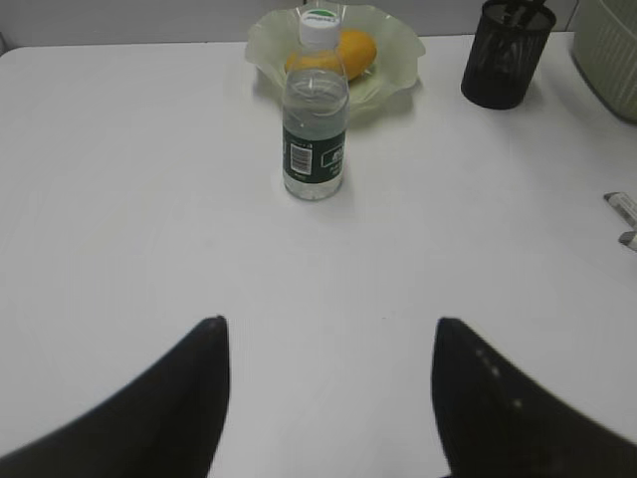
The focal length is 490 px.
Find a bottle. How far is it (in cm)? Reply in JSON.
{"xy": [317, 90], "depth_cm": 38.7}
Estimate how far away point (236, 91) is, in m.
0.592
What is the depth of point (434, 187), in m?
0.487
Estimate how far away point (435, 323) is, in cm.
38.2
